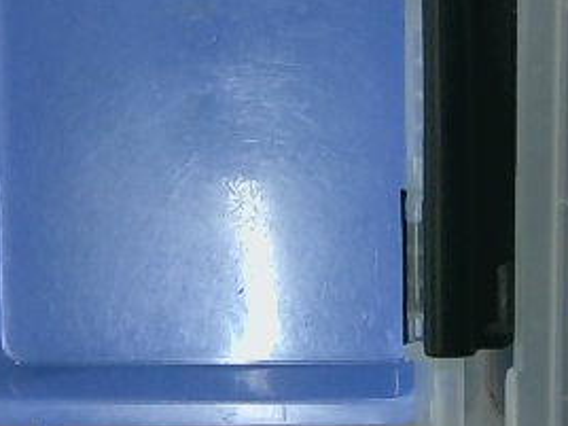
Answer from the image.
What's the distance to the spot at pixel (x=357, y=350) from the camera position? Reply in plain English.
Answer: Close to 20.4 inches.
Which lies at the greater depth: the spot at pixel (x=488, y=342) or the spot at pixel (x=24, y=246)? Reply in plain English.
Answer: Farther: the spot at pixel (x=24, y=246)
Where along the depth axis is the spot at pixel (x=56, y=92), counting from the camera? Reply in plain English.
Answer: The spot at pixel (x=56, y=92) sits about 20.7 inches away.
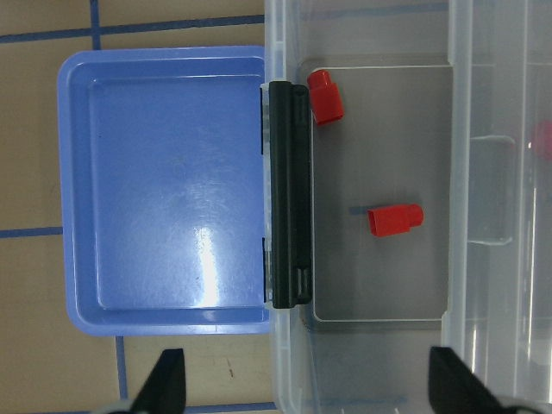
What's the distance to the spot at pixel (x=215, y=277) from the camera position? Reply in plain English.
Answer: Close to 19.5 inches.
Which lies at the greater depth: the spot at pixel (x=22, y=254) or the spot at pixel (x=283, y=79)? Reply in plain English.
Answer: Farther: the spot at pixel (x=22, y=254)
Where along the depth axis is the spot at pixel (x=399, y=86), counting from the camera? Reply in plain English.
Answer: The spot at pixel (x=399, y=86) sits about 19.0 inches away.
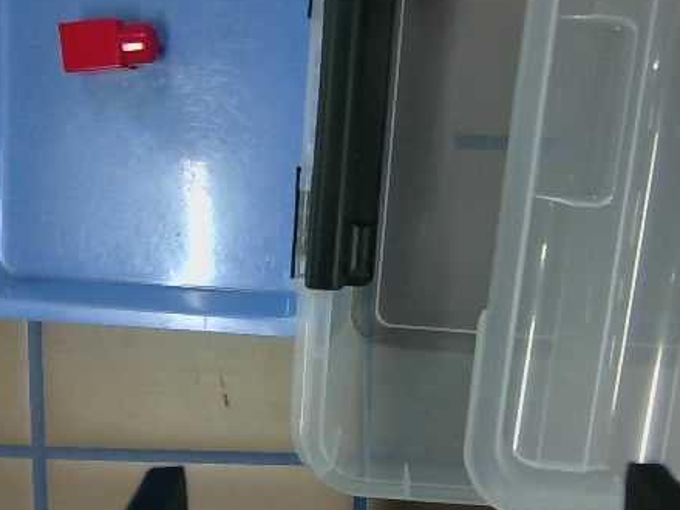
What's the distance to the spot at pixel (x=447, y=238) from the camera position? Reply in plain English.
Answer: Close to 19.9 inches.
Where along the depth axis is the spot at pixel (x=51, y=68), counting from the camera? Reply in plain English.
Answer: The spot at pixel (x=51, y=68) sits about 19.2 inches away.
